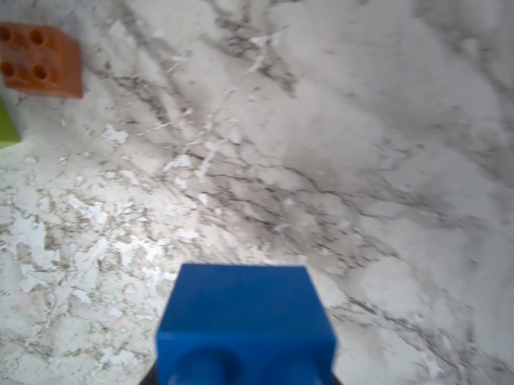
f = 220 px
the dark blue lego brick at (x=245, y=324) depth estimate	0.06 m
